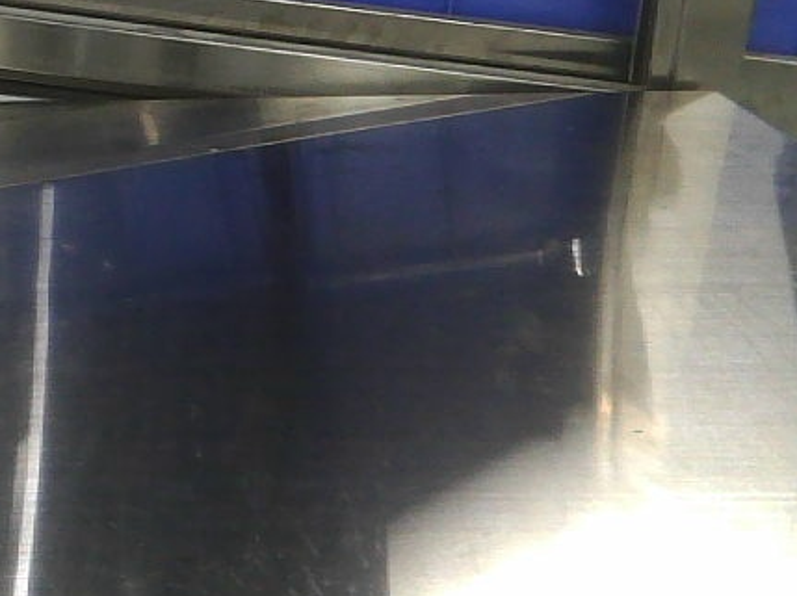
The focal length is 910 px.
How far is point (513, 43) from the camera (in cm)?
70.6
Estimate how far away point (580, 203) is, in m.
0.783
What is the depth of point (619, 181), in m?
0.737
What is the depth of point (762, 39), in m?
0.741
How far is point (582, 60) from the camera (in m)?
0.706
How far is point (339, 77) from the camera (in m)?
0.675
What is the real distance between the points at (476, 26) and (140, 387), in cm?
49.4
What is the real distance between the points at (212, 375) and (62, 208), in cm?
50.8
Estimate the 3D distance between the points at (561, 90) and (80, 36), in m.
0.367
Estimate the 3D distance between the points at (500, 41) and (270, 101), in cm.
18.7
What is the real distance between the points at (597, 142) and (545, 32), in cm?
10.8
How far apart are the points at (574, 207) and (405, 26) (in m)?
0.223
